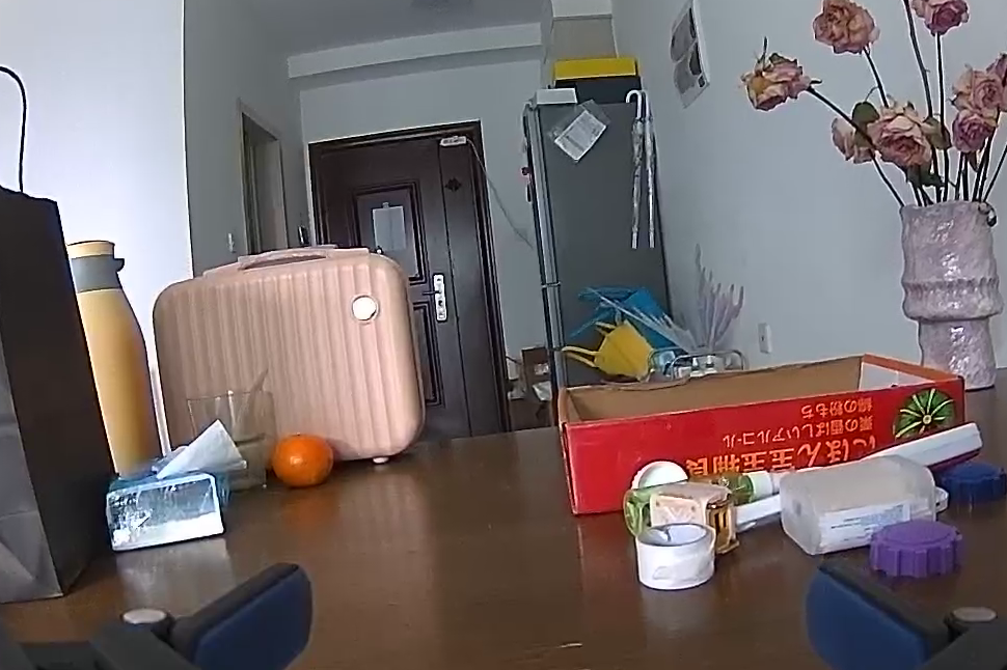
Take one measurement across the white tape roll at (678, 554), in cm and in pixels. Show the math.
Actual size ≈ 4.2 cm
Opposite edges: (636, 556), (713, 556)
Size in pixels = 713 - 636 = 77 px
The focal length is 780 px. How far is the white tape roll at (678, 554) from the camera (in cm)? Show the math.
Depth = focal length · actual size / size in pixels = 780 · 4.2 / 77 = 42.5 cm
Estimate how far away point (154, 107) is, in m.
2.704
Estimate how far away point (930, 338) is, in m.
0.910
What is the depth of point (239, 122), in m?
3.507
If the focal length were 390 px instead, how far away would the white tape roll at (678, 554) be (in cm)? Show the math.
Depth = focal length · actual size / size in pixels = 390 · 4.2 / 77 = 21.3 cm
